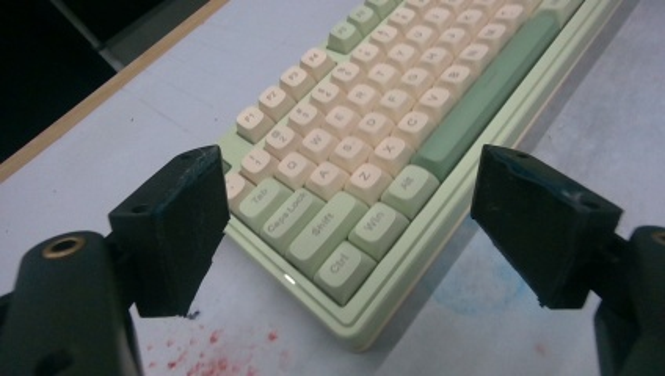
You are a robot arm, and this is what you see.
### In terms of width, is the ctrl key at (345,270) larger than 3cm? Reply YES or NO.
NO.

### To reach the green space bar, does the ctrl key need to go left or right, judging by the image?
Right.

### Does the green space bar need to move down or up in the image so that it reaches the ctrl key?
Down.

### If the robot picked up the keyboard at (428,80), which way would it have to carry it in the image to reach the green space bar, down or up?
Down.

